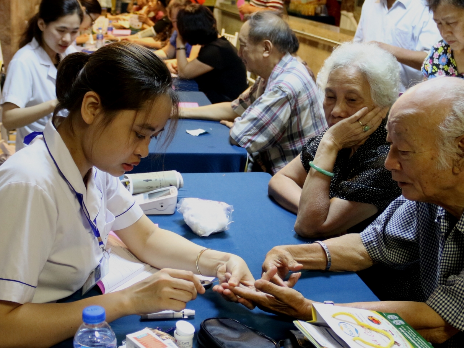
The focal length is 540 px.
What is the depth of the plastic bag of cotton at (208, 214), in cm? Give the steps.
Edge pixels: (177, 210), (233, 210)
True span parallel to the image plane ≈ 18.7 cm
Span in the image = 233 - 177 = 56 px
Distance = focal length * true span / span in the image = 540 * 18.7 / 56 = 180.3 cm
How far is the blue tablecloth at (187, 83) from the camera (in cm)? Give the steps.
Edge pixels: (173, 84), (197, 84)
True span parallel to the image plane ≈ 21.2 cm
Span in the image = 197 - 173 = 24 px
Distance = focal length * true span / span in the image = 540 * 21.2 / 24 = 477.0 cm
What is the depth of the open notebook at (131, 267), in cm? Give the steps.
Edge pixels: (109, 233), (156, 272)
True span parallel to the image plane ≈ 17.1 cm
Span in the image = sqrt((156 - 109)^2 + (272 - 233)^2) = 61 px
Distance = focal length * true span / span in the image = 540 * 17.1 / 61 = 151.4 cm
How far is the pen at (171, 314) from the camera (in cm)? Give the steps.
Edge pixels: (141, 315), (194, 313)
True span parallel to the image plane ≈ 12.5 cm
Span in the image = sqrt((194 - 141)^2 + (315 - 313)^2) = 53 px
Distance = focal length * true span / span in the image = 540 * 12.5 / 53 = 127.4 cm
